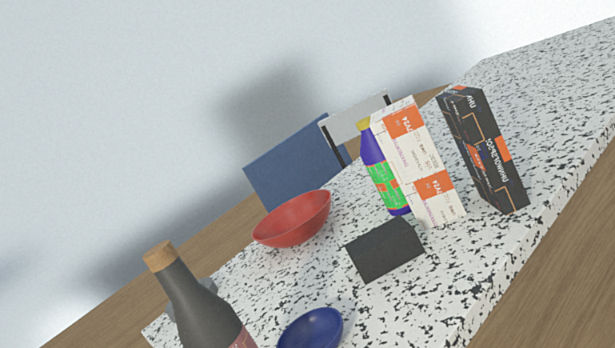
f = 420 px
- Can you tell me whether the bowl located at (311, 336) or the spot at pixel (559, 346) is closer to the camera?
- The bowl located at (311, 336) is the nearer one.
- Report the depth difference of the spot at pixel (601, 316) with respect to the spot at pixel (237, 283).
- Around 59.3 centimeters, I think.
- How far is the bowl located at (311, 336) located from the box located at (384, 249)?
- Approximately 15.5 centimeters.
